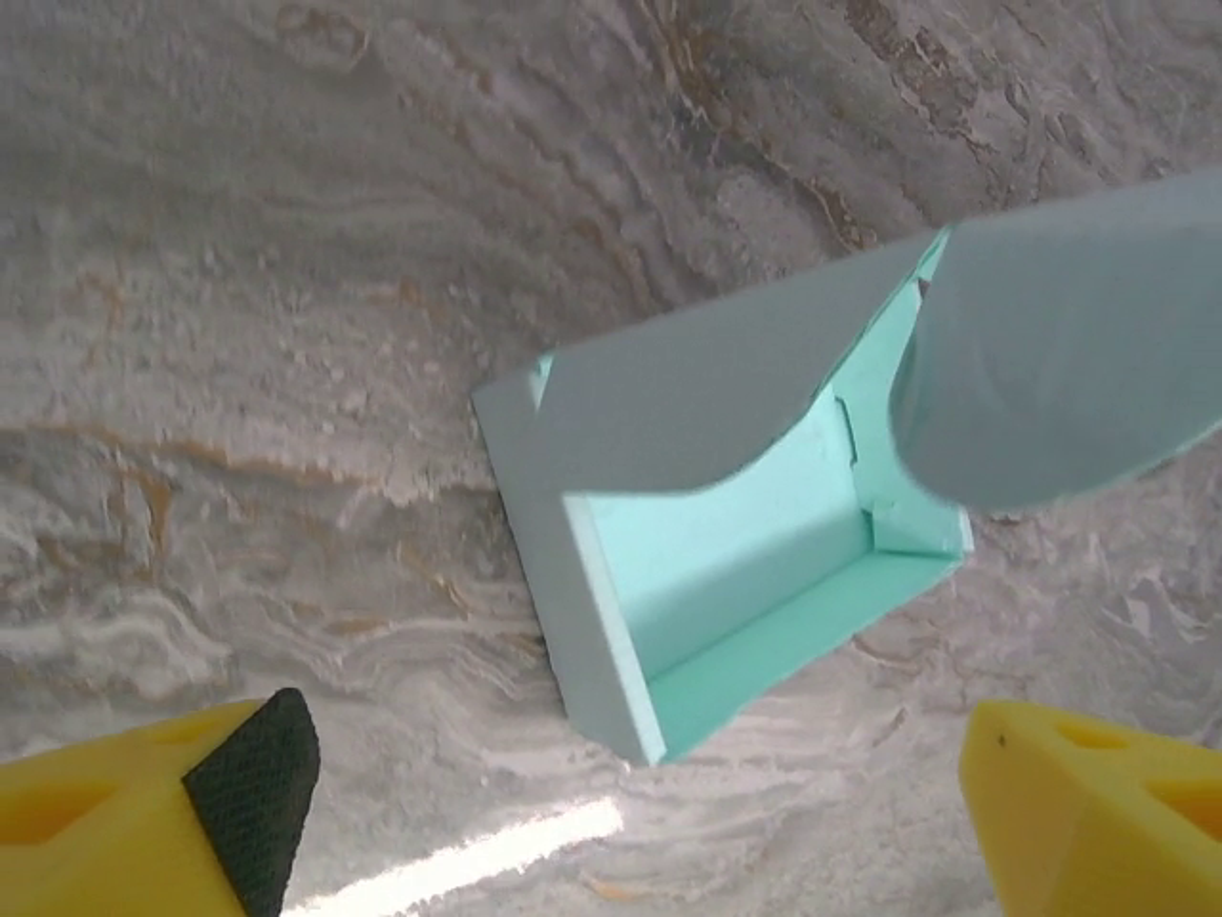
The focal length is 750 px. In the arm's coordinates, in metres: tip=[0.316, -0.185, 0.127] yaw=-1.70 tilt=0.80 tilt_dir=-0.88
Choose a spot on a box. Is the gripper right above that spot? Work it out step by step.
Box: at (745, 574)
Going straight down, the gripper lands at: (366, 639)
Error right in the picture ~ 0.128 m
Error up in the picture ~ 0.013 m
Picture right, in the arm's axes = (cos(yaw), sin(yaw)) = (cos(-1.70), sin(-1.70)) = (-0.129, -0.992)
Picture up, in the arm's axes = (-sin(yaw), cos(yaw)) = (0.992, -0.129)
Move = error right * picture right + error up * picture up = 0.128 * (-0.129, -0.992) + 0.013 * (0.992, -0.129) = (-0.004, -0.129) m
Target = tip + move = (0.316, -0.185) + (-0.004, -0.129) = (0.312, -0.314) m
Length of the move = sqrt((-0.004)**2 + (-0.129)**2) = 0.129 m
Lined up (within 0.02 m)? 0.129 >= 0.02, so no
